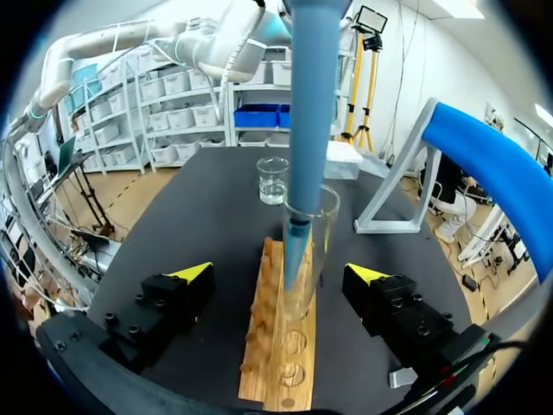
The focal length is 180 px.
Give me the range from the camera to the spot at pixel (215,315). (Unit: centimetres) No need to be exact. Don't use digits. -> Twenty centimetres.
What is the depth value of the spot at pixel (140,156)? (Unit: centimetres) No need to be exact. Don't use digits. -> One hundred ninety-three centimetres.
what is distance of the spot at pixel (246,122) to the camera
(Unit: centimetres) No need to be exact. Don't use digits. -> One hundred sixty-three centimetres.
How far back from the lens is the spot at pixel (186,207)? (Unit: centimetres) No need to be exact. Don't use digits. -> Thirty-seven centimetres.
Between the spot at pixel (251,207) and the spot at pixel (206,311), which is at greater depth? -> The spot at pixel (251,207).
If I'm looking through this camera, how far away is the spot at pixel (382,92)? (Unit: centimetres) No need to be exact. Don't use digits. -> One hundred seventy-five centimetres.
